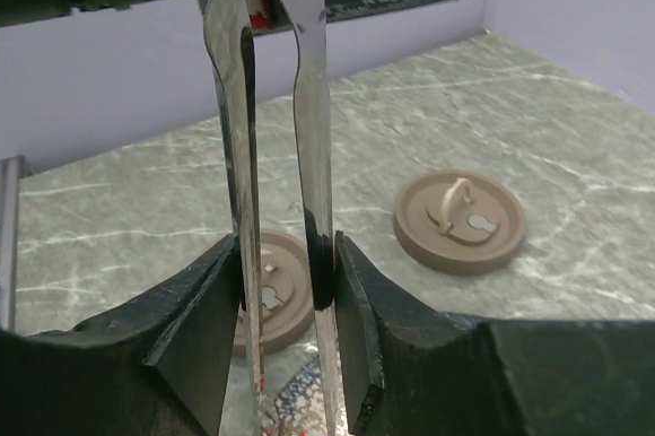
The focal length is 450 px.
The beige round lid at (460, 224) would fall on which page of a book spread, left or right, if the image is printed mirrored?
Left
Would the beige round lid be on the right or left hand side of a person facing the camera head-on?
Left
